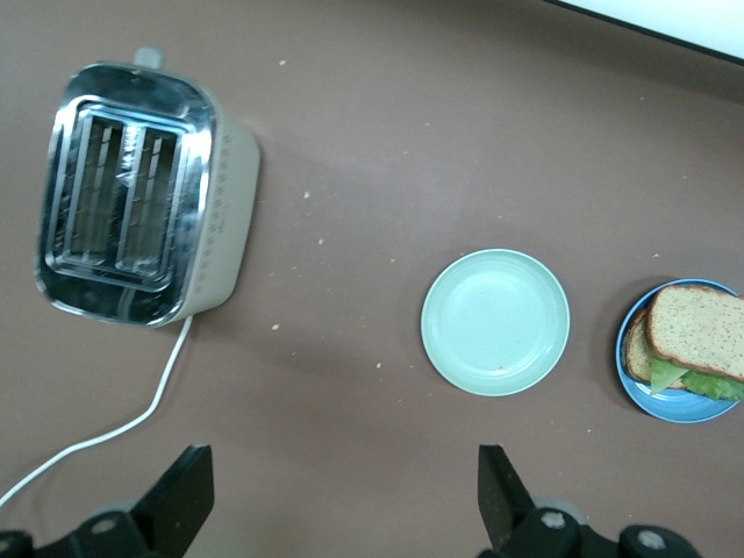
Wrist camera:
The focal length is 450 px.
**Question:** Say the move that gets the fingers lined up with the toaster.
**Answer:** left by 22.0 cm and up by 11.3 cm

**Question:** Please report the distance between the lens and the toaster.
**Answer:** approximately 45.3 cm

